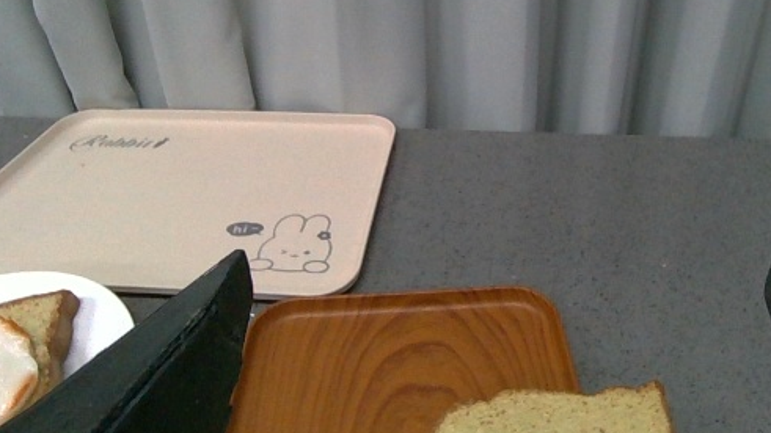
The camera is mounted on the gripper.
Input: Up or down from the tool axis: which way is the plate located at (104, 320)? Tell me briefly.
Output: You'd move down.
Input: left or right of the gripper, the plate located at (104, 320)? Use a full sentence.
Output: The lateral correction needed for the plate located at (104, 320) is to the left.
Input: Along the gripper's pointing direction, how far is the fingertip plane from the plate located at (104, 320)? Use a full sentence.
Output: The along-axis distance from the fingertips to the plate located at (104, 320) works out to 216 mm.
